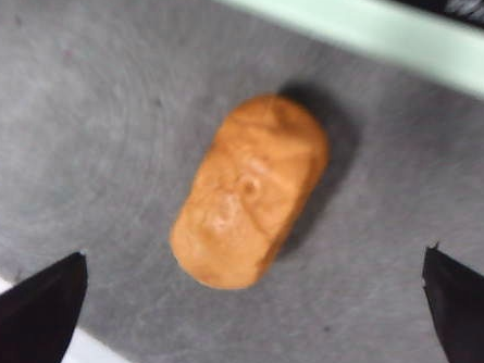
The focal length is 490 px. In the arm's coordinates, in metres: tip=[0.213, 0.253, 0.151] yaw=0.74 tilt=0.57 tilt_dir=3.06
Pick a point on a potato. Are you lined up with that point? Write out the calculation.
Potato: pixel (248, 190)
Where the gripper would land: (356, 220)
Offset right in the image ≈ -0.036 m
Offset up in the image ≈ 0.015 m
Image right, in the arm's axes = (cos(yaw), sin(yaw)) = (cos(0.74), sin(0.74)) = (0.738, 0.674)
Image up, in the arm's axes = (-sin(yaw), cos(yaw)) = (-0.674, 0.738)
Move = offset right × image right + offset up × image up = -0.036 × (0.738, 0.674) + 0.015 × (-0.674, 0.738) = (-0.037, -0.013) m
Target = tip + move = (0.213, 0.253) + (-0.037, -0.013) = (0.176, 0.240) m
Length of the move = √((-0.037)² + (-0.013)²) = 0.039 m
Lined up (within 0.02 m)? 0.039 ≥ 0.02, so no
